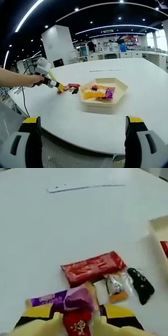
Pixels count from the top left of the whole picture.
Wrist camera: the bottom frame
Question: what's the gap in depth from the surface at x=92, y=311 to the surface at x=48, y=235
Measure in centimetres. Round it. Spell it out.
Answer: nine centimetres

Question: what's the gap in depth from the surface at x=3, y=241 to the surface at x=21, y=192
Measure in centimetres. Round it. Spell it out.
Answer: fourteen centimetres

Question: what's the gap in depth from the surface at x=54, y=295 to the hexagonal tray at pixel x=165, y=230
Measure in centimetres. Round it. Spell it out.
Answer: eleven centimetres

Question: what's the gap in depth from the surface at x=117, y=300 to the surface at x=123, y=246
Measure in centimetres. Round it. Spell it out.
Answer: six centimetres

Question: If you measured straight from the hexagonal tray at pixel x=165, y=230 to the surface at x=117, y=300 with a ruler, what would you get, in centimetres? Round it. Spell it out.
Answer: twenty centimetres

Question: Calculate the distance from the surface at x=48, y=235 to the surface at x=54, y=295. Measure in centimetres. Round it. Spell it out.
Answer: twelve centimetres

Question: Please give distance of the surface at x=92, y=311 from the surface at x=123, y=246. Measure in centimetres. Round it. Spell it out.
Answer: thirteen centimetres

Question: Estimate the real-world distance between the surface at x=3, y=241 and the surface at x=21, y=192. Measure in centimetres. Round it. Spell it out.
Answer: twenty-three centimetres

